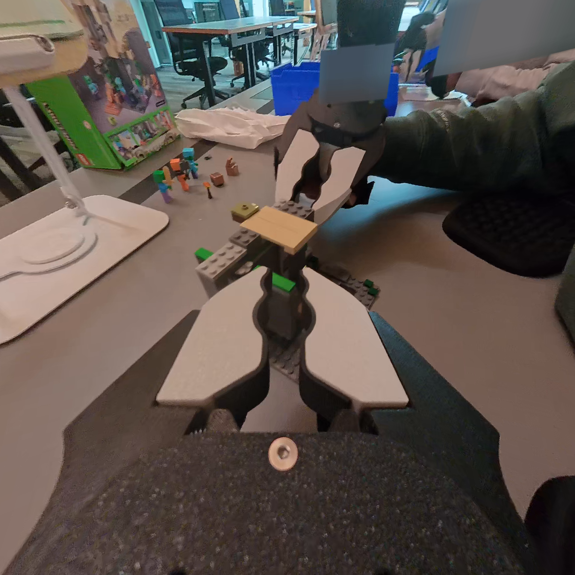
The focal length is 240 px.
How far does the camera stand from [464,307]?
23.3 centimetres

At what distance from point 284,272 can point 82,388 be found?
18.0cm

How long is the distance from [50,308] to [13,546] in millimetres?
176

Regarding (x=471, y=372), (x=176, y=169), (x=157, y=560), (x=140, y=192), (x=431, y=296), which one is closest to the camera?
(x=157, y=560)

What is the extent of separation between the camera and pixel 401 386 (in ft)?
0.220

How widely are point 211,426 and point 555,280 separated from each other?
0.361 metres

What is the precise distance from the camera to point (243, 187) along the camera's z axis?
393mm

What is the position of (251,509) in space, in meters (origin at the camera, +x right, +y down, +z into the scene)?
(-0.006, 0.038, 0.042)

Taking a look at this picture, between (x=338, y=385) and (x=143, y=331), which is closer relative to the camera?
(x=338, y=385)

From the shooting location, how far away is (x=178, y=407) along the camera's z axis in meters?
0.061

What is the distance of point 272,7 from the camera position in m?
4.621

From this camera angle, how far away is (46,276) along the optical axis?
0.259 m

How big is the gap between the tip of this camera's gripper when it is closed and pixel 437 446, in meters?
0.106

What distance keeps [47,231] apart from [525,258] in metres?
0.553

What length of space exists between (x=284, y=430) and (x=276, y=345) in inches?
2.51

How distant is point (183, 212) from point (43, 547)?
35.7cm

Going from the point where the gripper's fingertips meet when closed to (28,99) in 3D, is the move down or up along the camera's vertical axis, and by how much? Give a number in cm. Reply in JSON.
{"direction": "up", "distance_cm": 111.1}

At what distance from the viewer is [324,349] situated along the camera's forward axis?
0.078 metres

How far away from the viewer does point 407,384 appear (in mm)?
68

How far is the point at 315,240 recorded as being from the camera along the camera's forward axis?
0.303 meters

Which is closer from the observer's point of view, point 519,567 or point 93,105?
point 519,567

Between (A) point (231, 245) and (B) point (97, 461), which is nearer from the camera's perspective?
(B) point (97, 461)

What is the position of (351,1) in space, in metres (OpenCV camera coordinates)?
(0.042, -0.188, 0.159)

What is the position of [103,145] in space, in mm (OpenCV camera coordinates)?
(-303, -233, 398)

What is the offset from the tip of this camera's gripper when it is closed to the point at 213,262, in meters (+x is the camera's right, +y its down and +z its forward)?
(-0.047, -0.007, 0.013)

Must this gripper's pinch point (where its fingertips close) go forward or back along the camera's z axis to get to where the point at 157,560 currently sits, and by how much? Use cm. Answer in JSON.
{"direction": "back", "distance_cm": 10.7}

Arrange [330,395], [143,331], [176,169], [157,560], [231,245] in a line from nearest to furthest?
[157,560] < [330,395] < [231,245] < [143,331] < [176,169]
